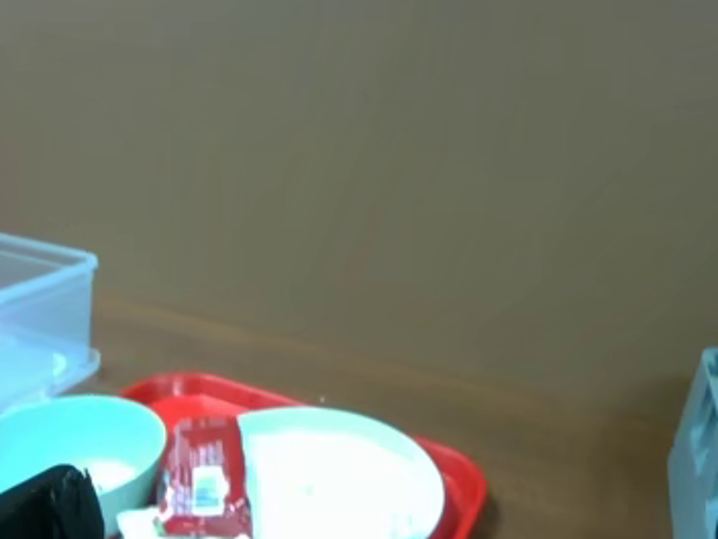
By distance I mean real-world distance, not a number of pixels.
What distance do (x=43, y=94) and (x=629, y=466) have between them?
2.318 feet

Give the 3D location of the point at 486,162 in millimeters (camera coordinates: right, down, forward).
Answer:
(117, -98, 596)

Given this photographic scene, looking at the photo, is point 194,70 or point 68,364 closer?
point 68,364

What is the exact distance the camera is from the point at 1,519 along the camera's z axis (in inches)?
3.04

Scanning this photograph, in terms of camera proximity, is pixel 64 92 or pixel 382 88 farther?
pixel 64 92

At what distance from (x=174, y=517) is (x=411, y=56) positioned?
424 millimetres

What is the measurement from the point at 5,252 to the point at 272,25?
0.325 metres

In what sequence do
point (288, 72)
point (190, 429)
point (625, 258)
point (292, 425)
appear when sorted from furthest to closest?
point (288, 72)
point (625, 258)
point (292, 425)
point (190, 429)

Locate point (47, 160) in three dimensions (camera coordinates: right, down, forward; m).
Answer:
(-0.352, -0.125, 0.775)

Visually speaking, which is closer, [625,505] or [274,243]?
[625,505]

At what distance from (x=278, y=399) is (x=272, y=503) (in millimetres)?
122

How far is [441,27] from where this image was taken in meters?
0.579

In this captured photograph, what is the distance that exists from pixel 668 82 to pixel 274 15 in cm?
36.3

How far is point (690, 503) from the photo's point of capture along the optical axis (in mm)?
420

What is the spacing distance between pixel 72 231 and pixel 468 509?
0.573m

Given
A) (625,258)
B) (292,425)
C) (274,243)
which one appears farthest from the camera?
(274,243)

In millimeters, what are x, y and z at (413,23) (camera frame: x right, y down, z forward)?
(49, -221, 587)

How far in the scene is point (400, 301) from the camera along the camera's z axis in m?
0.663

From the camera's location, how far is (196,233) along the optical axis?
2.391 ft

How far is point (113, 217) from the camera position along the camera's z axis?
0.763 m

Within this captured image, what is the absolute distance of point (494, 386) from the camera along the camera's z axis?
25.31 inches

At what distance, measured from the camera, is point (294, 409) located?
0.526 m

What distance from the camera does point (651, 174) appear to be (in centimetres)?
54.8
